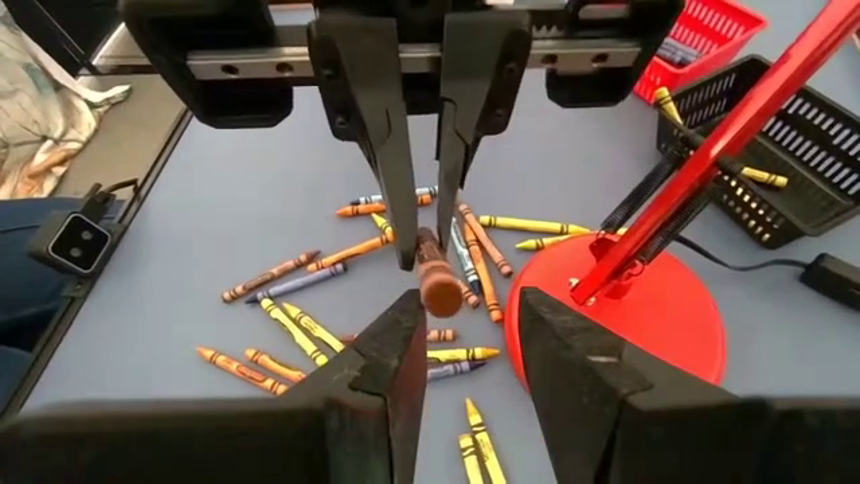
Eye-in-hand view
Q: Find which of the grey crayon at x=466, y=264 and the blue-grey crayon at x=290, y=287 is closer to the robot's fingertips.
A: The grey crayon
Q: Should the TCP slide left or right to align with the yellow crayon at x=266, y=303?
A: Left
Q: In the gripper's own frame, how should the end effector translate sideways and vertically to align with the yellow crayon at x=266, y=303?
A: 0.148 m left; 0.122 m down
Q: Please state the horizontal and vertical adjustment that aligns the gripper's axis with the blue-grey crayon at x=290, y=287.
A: 0.130 m left; 0.112 m down
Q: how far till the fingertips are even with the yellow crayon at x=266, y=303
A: Roughly 0.228 m
